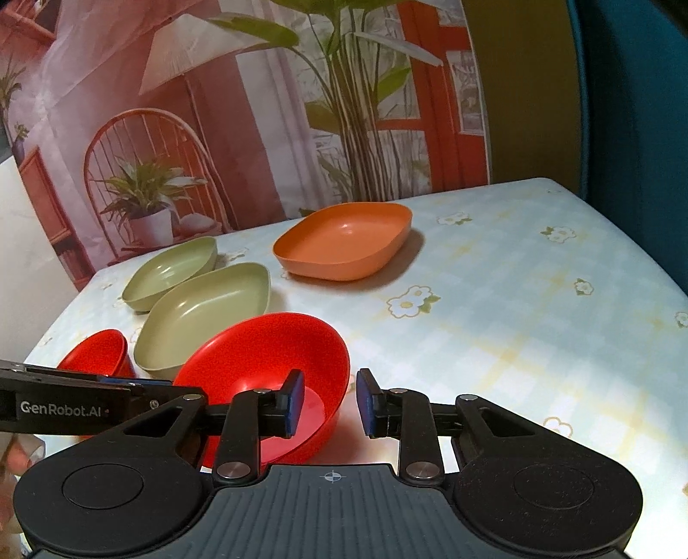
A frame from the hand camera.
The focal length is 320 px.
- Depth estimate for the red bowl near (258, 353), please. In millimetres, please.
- 203 mm
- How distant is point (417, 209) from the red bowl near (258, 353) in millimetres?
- 316 mm
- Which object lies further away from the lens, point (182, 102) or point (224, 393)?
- Point (182, 102)
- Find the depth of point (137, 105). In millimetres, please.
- 471 mm
